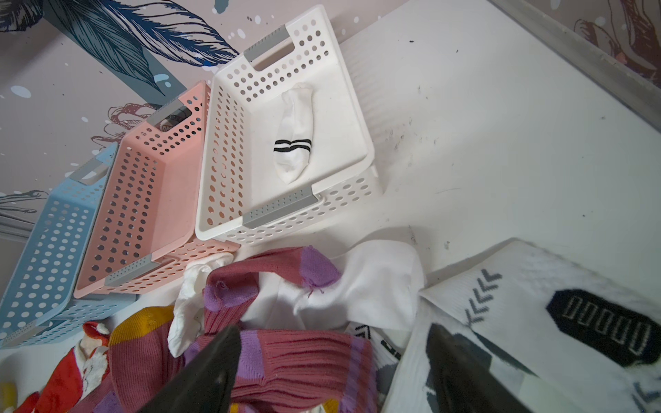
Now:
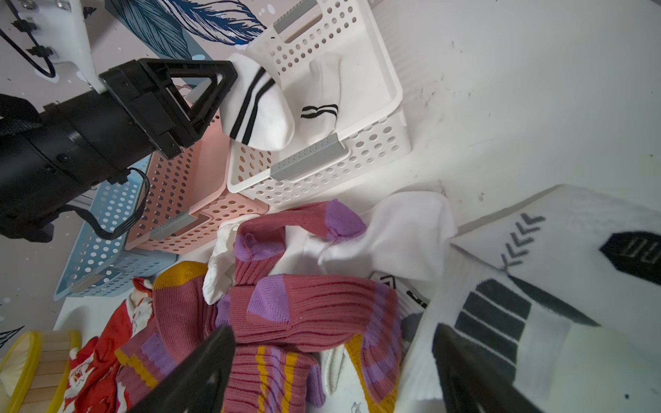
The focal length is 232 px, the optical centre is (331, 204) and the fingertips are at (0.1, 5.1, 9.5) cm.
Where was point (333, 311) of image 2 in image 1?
[310, 374]
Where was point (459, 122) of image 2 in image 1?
[426, 168]
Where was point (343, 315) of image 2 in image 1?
[320, 378]
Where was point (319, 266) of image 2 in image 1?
[295, 315]
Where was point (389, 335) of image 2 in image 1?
[365, 396]
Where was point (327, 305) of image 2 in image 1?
[303, 365]
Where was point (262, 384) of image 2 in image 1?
out of view
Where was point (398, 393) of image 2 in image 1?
out of view
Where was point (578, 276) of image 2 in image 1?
[529, 335]
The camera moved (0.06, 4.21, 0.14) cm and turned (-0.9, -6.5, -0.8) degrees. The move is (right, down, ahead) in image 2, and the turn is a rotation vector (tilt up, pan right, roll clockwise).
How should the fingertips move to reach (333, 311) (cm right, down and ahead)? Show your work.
In image 1: (310, 374)
Lens distortion: small, but non-square pixels can throw off triangulation
Estimated depth ≈ 18.5 cm
Right of the camera ≈ 0.2 cm
Down from the camera ≈ 8.0 cm
From the fingertips = (right, down, depth) - fingertips = (0.2, 8.0, 18.5) - (0.1, 5.1, 9.5) = (0.1, 2.9, 9.0) cm
Between the fingers? no
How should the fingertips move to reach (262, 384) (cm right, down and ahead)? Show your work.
In image 1: out of view, so can't triangulate
Estimated depth ≈ 23.2 cm
Right of the camera ≈ -6.9 cm
Down from the camera ≈ 16.9 cm
From the fingertips = (right, down, depth) - fingertips = (-6.9, 16.9, 23.2) - (0.1, 5.1, 9.5) = (-7.0, 11.8, 13.7) cm
Between the fingers? no
